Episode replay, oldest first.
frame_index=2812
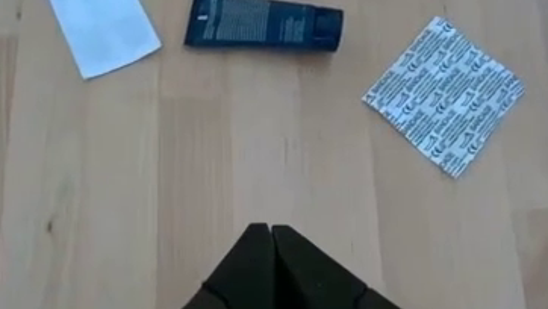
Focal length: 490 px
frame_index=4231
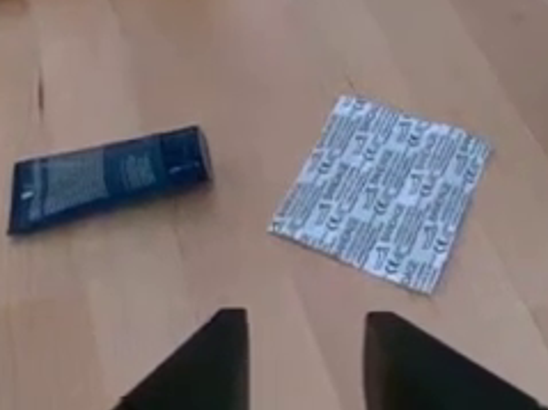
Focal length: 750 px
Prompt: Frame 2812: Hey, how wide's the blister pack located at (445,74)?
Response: about 8.1 centimeters

